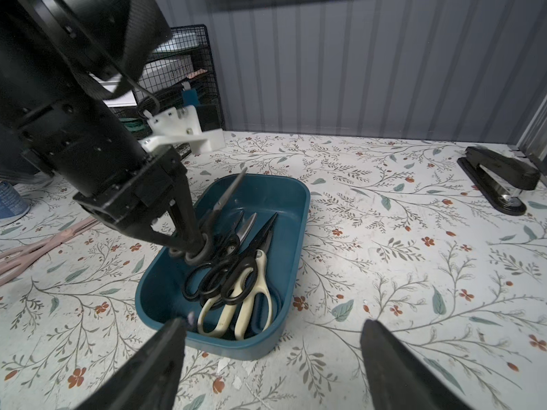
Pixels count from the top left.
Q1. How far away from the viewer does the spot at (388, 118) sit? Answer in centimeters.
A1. 57

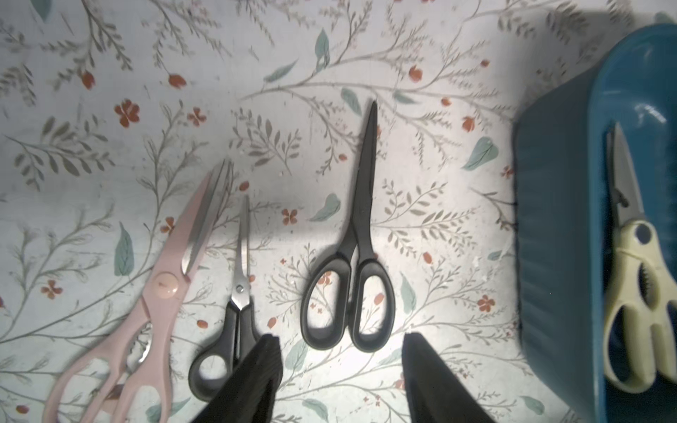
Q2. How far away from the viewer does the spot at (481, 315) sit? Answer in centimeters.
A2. 19

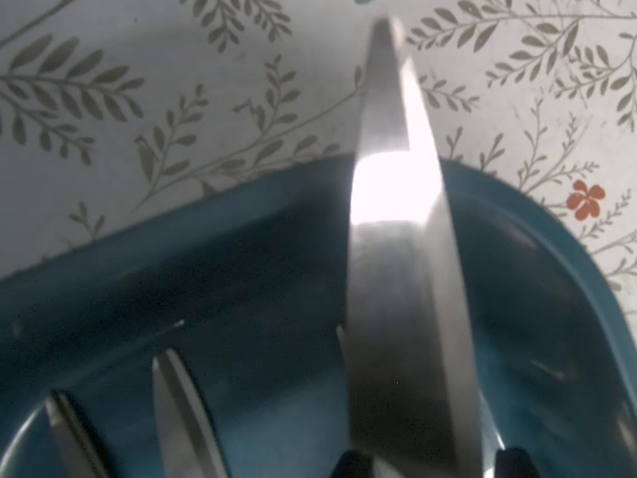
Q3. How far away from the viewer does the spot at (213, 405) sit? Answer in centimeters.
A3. 13

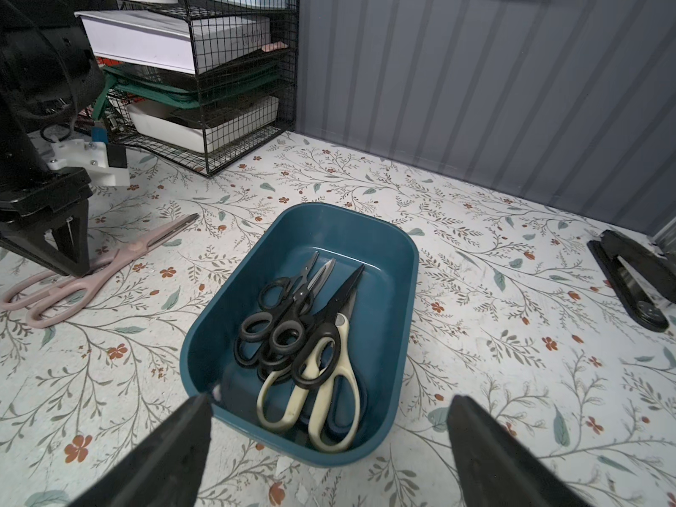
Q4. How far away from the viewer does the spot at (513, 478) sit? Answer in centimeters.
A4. 6

